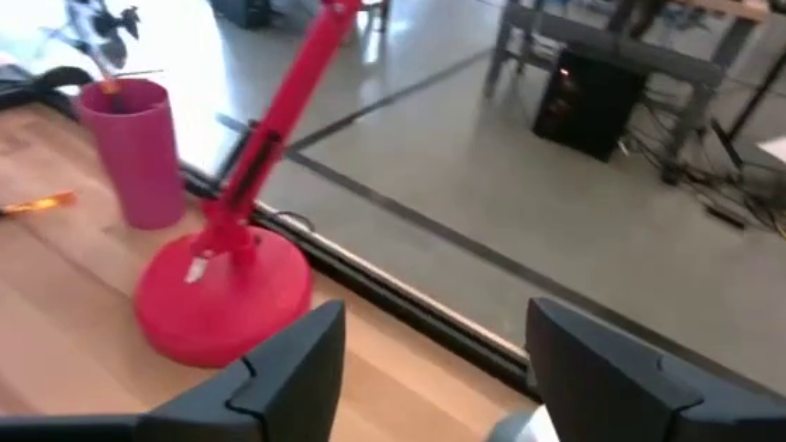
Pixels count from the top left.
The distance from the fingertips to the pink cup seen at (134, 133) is 38 cm.
